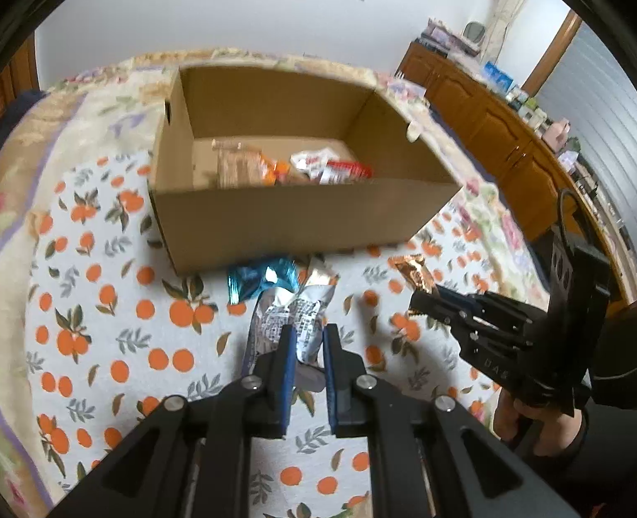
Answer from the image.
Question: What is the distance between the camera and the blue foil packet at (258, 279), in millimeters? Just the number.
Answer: 244

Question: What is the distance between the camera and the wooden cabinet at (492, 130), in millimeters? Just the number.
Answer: 1054

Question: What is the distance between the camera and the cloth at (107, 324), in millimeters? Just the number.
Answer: 176

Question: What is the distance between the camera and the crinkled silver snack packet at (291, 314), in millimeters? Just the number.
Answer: 126

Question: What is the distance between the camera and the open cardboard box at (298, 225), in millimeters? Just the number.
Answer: 220

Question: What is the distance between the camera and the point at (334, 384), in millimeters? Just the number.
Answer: 76

